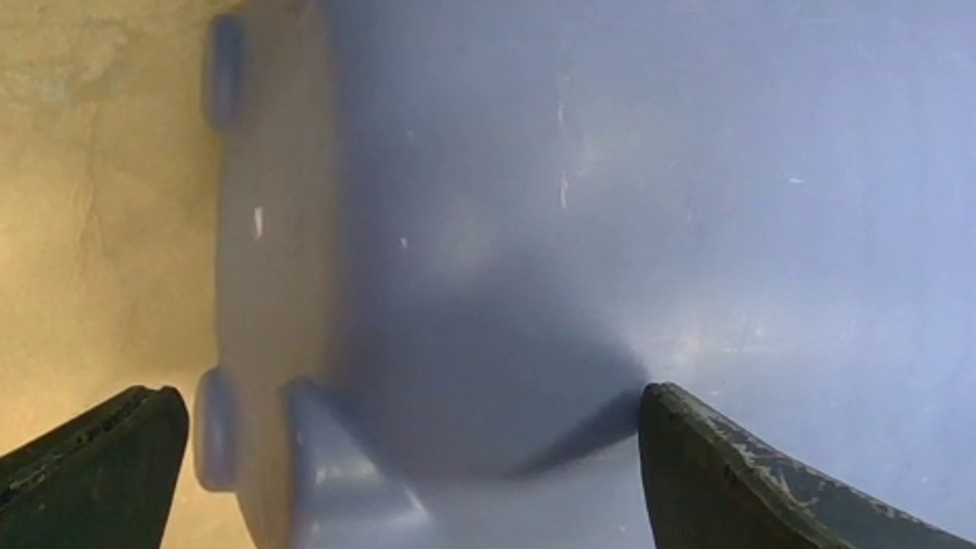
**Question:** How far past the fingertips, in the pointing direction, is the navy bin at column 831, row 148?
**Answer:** 3.9 centimetres

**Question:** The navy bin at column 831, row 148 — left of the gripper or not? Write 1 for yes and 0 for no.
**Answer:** 0

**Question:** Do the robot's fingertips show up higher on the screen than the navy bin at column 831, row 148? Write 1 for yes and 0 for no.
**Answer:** 0

